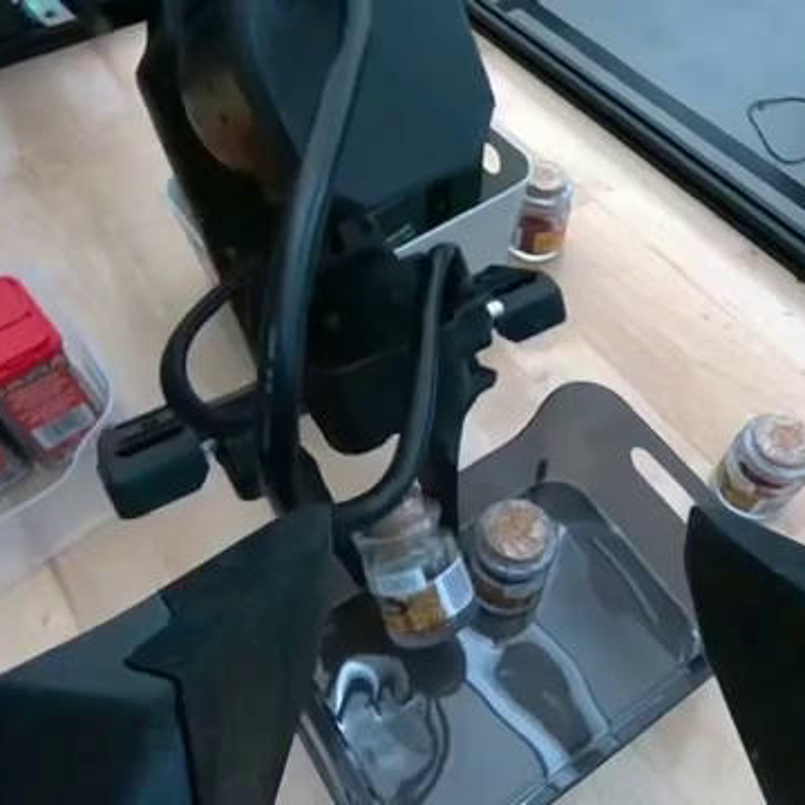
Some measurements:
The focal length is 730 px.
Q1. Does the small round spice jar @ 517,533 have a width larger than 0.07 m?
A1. no

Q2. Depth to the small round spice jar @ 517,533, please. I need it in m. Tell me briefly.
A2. The camera is 0.327 m from the small round spice jar @ 517,533.

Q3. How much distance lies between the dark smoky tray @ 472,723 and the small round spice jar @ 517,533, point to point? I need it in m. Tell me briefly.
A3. 0.095 m or so.

